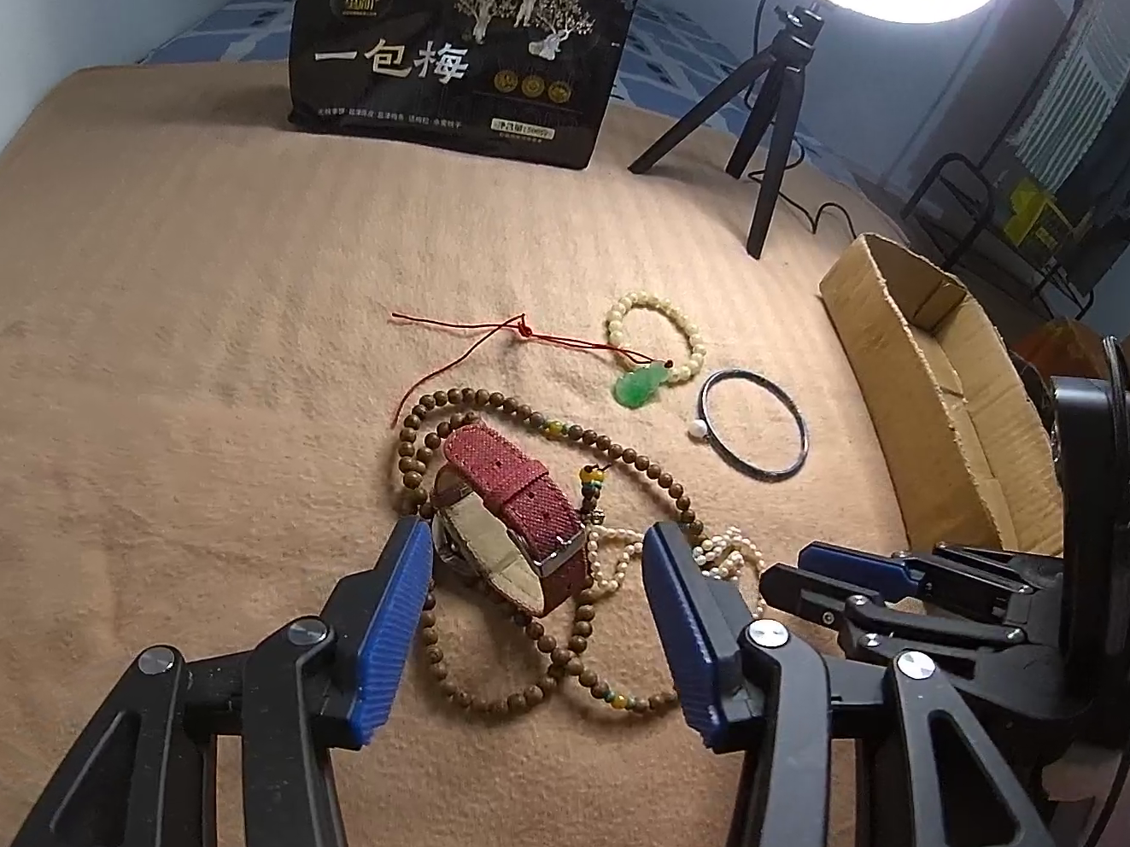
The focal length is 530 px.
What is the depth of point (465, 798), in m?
0.139
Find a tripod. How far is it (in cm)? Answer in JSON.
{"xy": [779, 65], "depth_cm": 31.2}
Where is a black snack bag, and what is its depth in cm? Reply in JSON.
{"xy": [428, 37], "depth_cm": 30.6}
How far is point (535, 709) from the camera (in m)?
0.164
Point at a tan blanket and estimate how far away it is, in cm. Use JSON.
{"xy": [120, 408], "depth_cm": 18.1}
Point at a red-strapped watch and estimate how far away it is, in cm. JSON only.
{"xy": [513, 485], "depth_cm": 14.6}
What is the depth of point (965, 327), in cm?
35.6
